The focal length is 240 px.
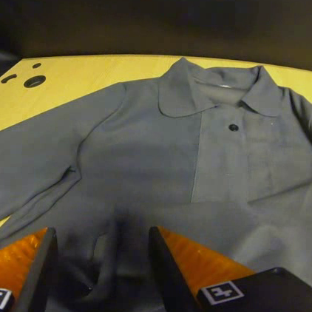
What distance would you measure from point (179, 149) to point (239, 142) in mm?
89

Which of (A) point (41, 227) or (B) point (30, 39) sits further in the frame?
(B) point (30, 39)

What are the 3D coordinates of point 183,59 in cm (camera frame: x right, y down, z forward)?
(6.1, -20.2, 41.4)

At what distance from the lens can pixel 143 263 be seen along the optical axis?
0.203 meters

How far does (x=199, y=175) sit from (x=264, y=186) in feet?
0.276

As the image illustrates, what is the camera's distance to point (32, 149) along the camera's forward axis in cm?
29.3

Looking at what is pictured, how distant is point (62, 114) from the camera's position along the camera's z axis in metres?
0.346

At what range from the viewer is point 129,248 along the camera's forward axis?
0.215m

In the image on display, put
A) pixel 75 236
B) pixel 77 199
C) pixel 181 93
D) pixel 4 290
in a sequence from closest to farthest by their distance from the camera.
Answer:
1. pixel 4 290
2. pixel 75 236
3. pixel 77 199
4. pixel 181 93

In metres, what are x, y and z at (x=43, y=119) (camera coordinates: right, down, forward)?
(-0.175, -0.064, 0.337)

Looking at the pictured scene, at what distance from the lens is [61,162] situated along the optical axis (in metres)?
0.277

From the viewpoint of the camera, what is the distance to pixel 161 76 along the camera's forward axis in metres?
0.428

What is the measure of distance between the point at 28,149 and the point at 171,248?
10.20 inches

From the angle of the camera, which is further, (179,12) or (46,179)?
(179,12)

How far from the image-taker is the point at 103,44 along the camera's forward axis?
457 millimetres

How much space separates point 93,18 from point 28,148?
0.317 meters

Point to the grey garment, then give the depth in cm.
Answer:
[212, 163], 29.6 cm

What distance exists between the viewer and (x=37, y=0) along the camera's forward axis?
32.4 centimetres
